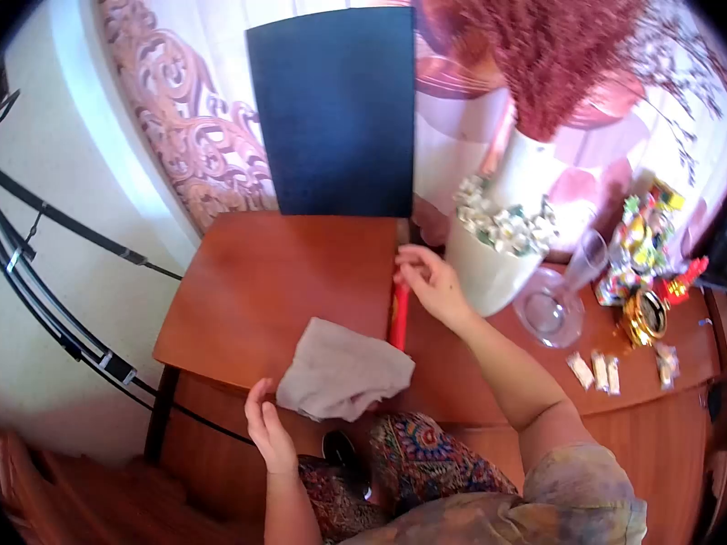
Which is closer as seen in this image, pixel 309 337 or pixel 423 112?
pixel 309 337

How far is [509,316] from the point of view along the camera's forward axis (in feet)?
1.865

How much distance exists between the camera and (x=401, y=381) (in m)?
0.396

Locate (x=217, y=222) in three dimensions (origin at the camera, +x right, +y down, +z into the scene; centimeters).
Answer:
(-37.8, -13.3, 64.8)

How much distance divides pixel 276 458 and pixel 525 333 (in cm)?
56.2

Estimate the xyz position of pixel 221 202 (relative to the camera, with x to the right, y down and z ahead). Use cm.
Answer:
(-43.4, -21.7, 76.3)

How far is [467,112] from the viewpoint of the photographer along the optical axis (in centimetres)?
46.7

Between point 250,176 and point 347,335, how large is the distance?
51.3 centimetres

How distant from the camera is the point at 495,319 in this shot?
1.880 ft

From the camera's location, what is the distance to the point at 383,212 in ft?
2.034

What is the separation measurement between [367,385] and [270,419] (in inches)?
5.89

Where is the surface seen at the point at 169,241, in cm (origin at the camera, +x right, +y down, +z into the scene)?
(-65.2, -11.0, 77.5)

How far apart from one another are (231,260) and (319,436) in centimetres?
53.3

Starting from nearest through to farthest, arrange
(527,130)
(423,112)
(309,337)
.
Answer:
(527,130) → (309,337) → (423,112)

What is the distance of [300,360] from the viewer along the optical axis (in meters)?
0.413

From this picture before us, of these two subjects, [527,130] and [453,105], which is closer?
[527,130]

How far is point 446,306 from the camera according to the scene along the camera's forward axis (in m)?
0.343

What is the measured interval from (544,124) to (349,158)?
1.189 ft

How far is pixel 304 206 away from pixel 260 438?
18.99 inches

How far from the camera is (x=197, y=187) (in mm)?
724

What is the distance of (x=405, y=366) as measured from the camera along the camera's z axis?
0.411 meters

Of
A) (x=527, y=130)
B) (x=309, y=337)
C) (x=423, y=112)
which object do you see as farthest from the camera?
(x=423, y=112)
